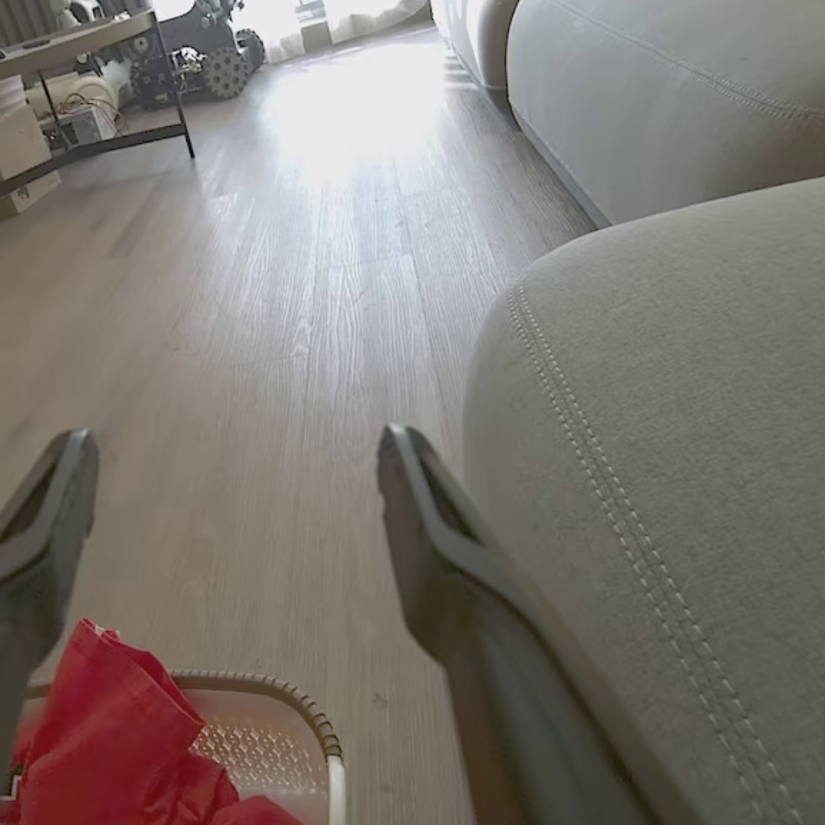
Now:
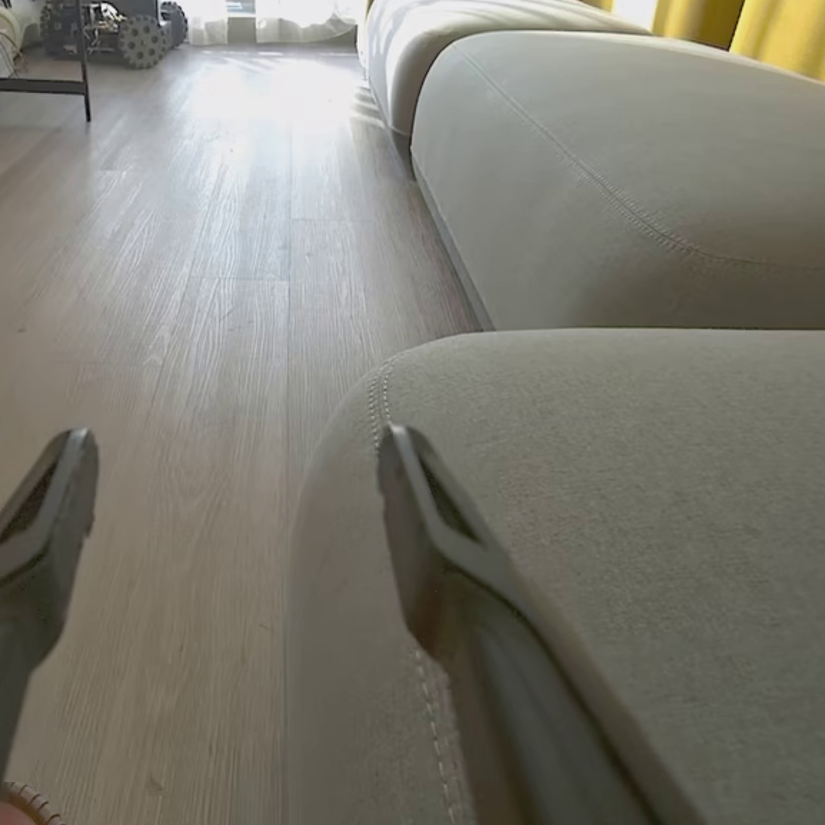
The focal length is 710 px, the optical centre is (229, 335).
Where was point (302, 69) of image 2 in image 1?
[383, 55]
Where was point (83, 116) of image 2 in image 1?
[187, 154]
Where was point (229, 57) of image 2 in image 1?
[309, 65]
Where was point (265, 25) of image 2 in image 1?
[338, 25]
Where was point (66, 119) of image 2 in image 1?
[172, 161]
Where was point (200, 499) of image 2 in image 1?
[371, 460]
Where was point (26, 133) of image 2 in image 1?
[140, 182]
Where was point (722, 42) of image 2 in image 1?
out of view
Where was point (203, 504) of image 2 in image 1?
[374, 463]
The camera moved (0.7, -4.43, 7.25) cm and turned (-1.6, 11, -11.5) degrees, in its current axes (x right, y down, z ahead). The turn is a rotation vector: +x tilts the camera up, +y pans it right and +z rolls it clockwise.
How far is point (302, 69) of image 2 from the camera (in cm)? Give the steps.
In image 1: (383, 55)
Lens distortion: small
With the camera's turn undone = (383, 55) rotated by (1.6, -11, 11.5) degrees = (299, 63)
Parallax in y = 63 - 69 = -6 px, too small to triangulate
Depth ≈ 296.1 cm
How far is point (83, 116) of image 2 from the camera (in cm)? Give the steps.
In image 1: (187, 154)
Lens distortion: small
With the camera's turn undone = (187, 154) rotated by (1.6, -11, 11.5) degrees = (88, 109)
Parallax in y = 109 - 116 = -7 px, too small to triangulate
Depth ≈ 229.9 cm
